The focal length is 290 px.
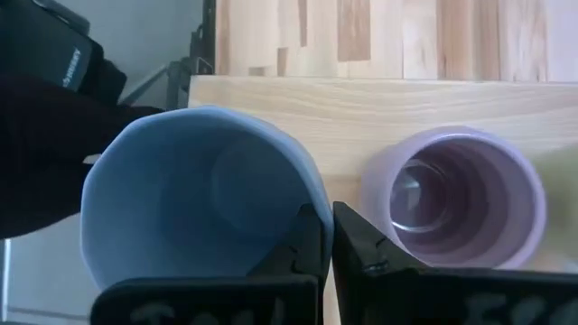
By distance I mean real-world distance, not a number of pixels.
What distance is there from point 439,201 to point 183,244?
19.4 cm

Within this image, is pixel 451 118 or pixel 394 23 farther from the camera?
pixel 394 23

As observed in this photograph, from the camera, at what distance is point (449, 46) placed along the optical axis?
0.40 meters

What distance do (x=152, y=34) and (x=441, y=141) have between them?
4.720ft

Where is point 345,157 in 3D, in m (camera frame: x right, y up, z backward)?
(0.051, 0.006, -0.267)

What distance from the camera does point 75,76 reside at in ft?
2.74

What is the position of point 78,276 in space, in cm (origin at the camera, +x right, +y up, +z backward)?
(-103.9, -55.3, -142.2)

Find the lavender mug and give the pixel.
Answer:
(461, 203)

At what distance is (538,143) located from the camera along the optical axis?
0.24 m

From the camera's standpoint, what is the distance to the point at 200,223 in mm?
151

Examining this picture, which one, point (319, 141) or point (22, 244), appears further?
point (22, 244)

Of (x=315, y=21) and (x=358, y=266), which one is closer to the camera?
(x=358, y=266)

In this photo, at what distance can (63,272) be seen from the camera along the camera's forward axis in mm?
1437

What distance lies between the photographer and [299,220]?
0.09 meters

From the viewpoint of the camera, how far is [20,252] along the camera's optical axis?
1485 mm

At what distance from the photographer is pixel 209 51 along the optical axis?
1.486 feet

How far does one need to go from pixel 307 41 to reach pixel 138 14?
4.019 feet

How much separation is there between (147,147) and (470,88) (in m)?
0.26
